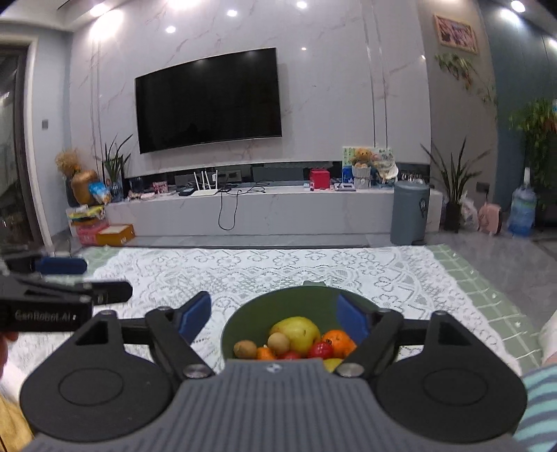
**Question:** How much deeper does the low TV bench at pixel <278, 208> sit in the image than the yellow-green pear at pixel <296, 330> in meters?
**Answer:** 1.52

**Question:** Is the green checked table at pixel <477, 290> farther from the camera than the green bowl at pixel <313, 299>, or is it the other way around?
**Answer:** green checked table

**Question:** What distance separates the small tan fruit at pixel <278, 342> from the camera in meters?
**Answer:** 0.29

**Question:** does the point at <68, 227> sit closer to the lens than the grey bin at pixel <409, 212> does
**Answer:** no

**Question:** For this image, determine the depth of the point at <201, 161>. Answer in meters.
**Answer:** 2.04

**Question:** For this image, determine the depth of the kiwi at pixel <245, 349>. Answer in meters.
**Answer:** 0.28

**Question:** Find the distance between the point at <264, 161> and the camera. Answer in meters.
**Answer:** 1.98

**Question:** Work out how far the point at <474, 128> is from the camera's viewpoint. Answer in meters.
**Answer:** 1.60

